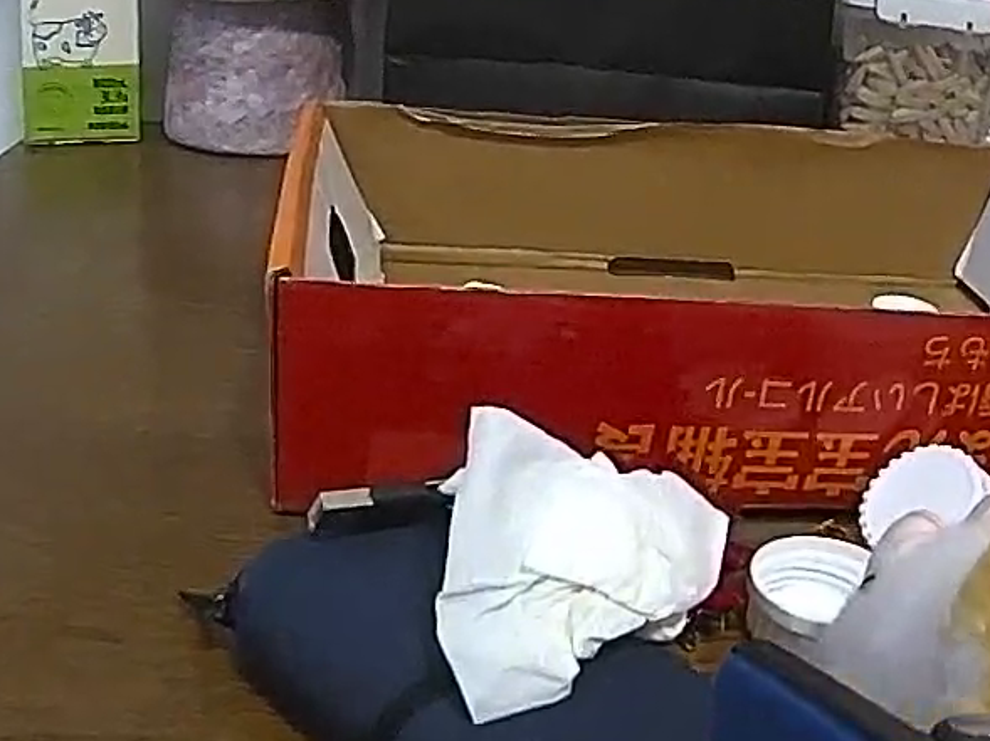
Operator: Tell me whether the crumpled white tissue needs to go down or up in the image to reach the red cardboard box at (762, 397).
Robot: up
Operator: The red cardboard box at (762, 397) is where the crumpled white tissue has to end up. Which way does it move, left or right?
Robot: right
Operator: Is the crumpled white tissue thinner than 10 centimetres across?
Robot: yes
